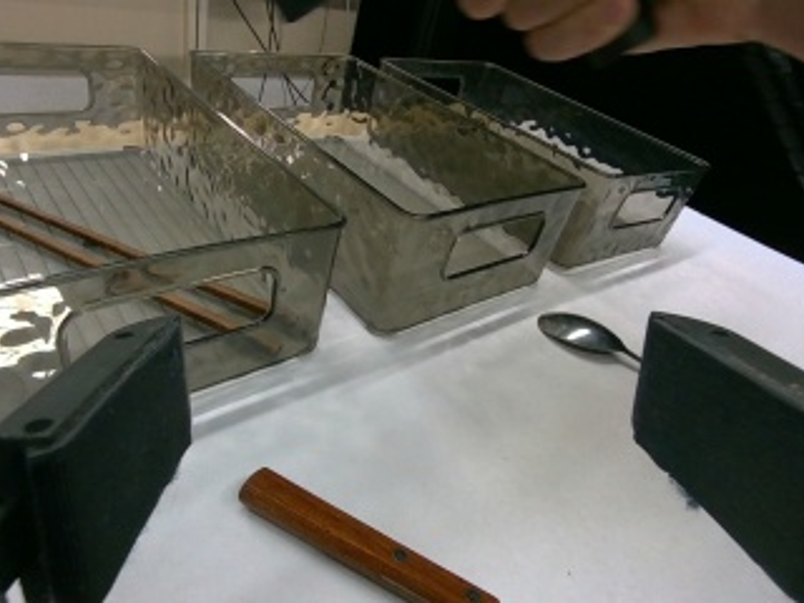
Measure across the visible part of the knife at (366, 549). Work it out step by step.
Real span ≈ 1.6 cm
Endpoints: (354, 572), (377, 531)
Span in pixels = √((377 − 354)² + (572 − 531)²) = 47 px
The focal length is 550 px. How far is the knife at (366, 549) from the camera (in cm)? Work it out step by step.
Depth = focal length × real span ÷ span in pixels = 550 × 1.6 ÷ 47 = 18.7 cm
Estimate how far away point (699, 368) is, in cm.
7.8
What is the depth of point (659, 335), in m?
0.085
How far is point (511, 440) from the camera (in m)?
0.259
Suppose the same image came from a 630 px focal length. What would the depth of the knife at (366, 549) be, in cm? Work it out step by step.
Depth = focal length × real span ÷ span in pixels = 630 × 1.6 ÷ 47 = 21.4 cm
